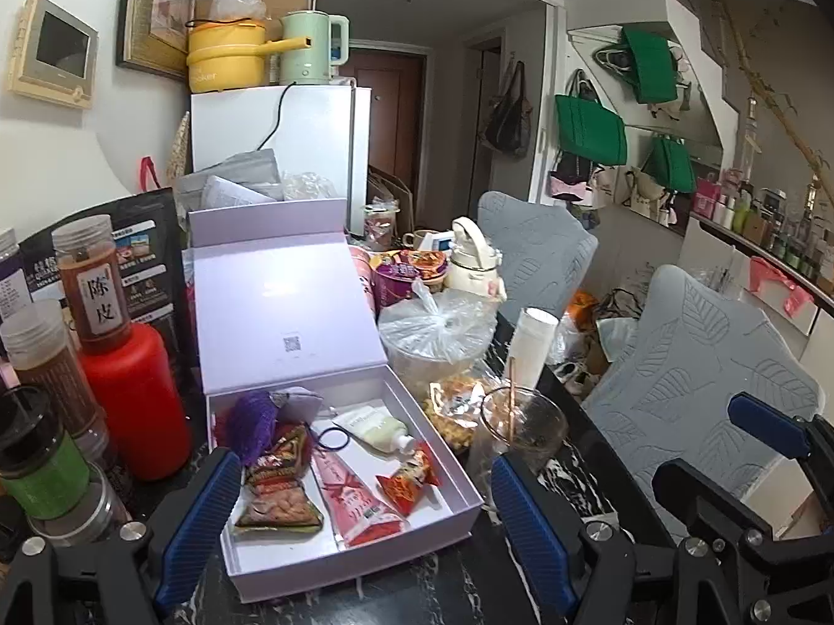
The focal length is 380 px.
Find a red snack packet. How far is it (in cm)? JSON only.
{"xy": [403, 488], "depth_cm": 34.9}
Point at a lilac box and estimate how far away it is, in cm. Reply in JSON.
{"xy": [283, 313], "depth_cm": 46.9}
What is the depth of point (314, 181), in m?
0.77
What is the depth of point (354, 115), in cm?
93.2
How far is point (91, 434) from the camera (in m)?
0.26
